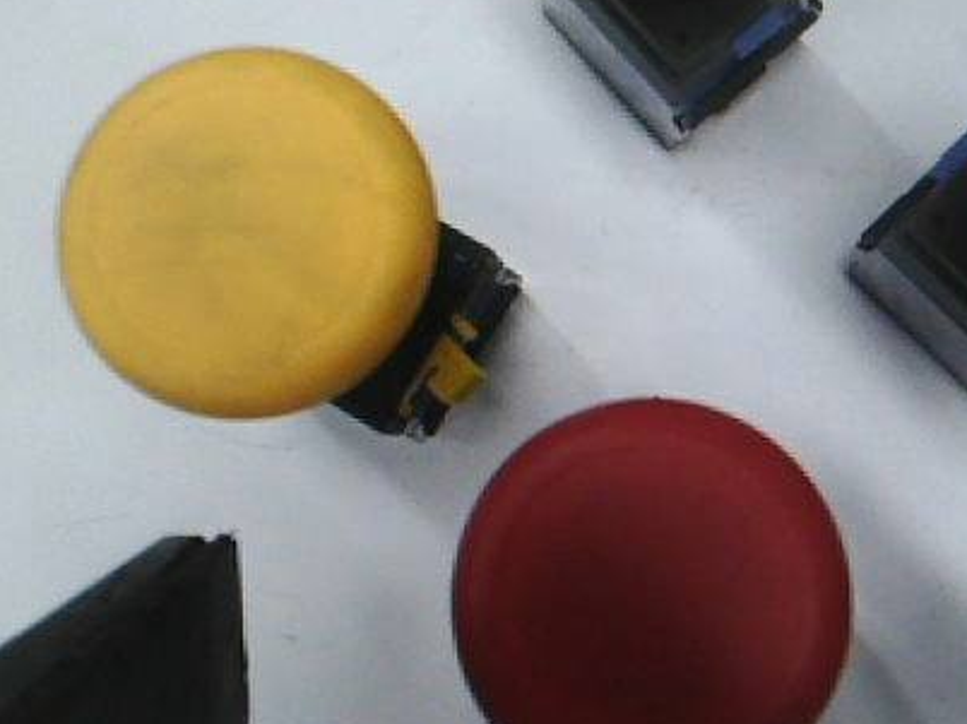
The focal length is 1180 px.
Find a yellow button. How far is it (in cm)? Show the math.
Location: (248, 232)
Endpoints: (61, 232), (436, 232)
Size in the image = 436 - 61 = 375 px
True size ≈ 3.7 cm
Distance from the camera = focal length · true size / size in the image = 1180 · 3.7 / 375 = 11.6 cm
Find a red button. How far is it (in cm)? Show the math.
Location: (653, 571)
Endpoints: (455, 602), (850, 602)
Size in the image = 850 - 455 = 395 px
True size ≈ 3.8 cm
Distance from the camera = focal length · true size / size in the image = 1180 · 3.8 / 395 = 11.4 cm
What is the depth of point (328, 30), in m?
0.20
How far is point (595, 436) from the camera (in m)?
0.12
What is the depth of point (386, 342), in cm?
11.9
